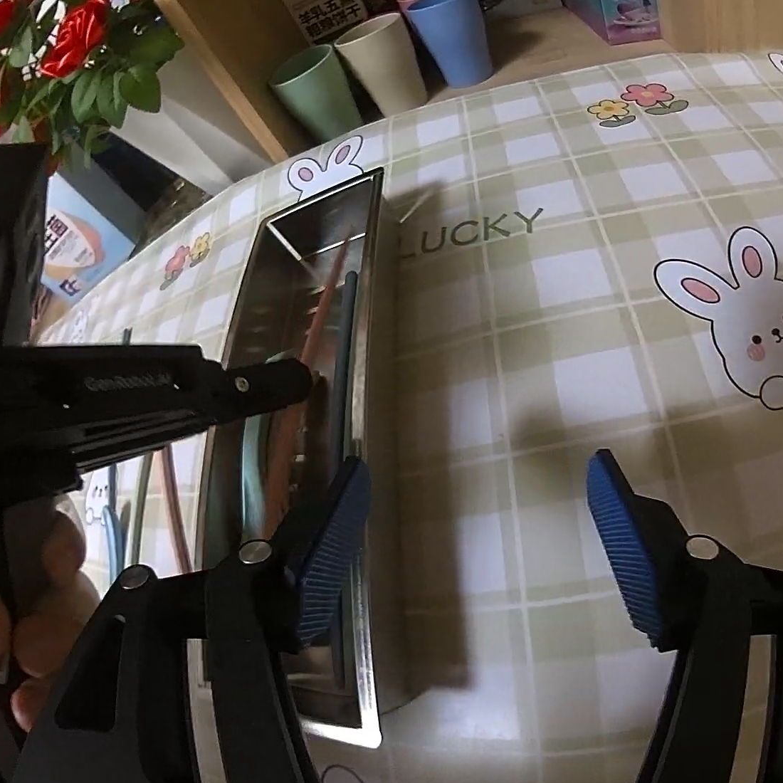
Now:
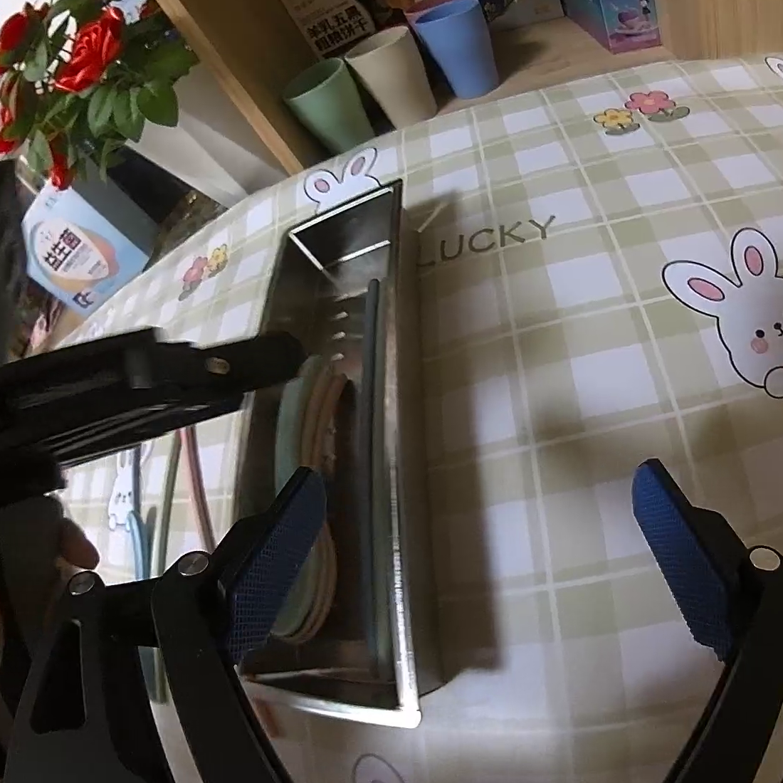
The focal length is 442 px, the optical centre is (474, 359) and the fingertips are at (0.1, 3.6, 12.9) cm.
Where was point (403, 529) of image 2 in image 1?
[369, 535]
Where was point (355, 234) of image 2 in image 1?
[335, 224]
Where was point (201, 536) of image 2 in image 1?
[172, 534]
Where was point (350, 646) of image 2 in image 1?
[317, 652]
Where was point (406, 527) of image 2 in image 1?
[373, 533]
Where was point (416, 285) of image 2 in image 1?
[394, 278]
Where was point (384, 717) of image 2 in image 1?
[341, 733]
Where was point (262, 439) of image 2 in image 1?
[230, 436]
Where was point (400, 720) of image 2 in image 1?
[358, 737]
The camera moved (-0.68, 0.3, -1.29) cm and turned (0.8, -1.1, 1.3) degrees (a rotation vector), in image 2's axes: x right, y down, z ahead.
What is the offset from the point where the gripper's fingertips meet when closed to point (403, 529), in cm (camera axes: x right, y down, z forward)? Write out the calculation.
Match in image 1: (369, 535)
Lens distortion: too large to triangulate
Estimated depth: about 15.7 cm
Right of the camera: about -2.7 cm
Down from the camera: about 6.5 cm
Offset = (right, down, depth) - fingertips = (-2.7, 6.5, 15.7) - (0.1, 3.6, 12.9) = (-2.8, 2.9, 2.8) cm
Between the fingers? no
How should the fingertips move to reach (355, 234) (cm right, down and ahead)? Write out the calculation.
Match in image 1: (335, 224)
Lens distortion: too large to triangulate
Estimated depth: about 29.1 cm
Right of the camera: about -8.3 cm
Down from the camera: about -8.7 cm
Offset = (right, down, depth) - fingertips = (-8.3, -8.7, 29.1) - (0.1, 3.6, 12.9) = (-8.4, -12.3, 16.2) cm
Between the fingers? no
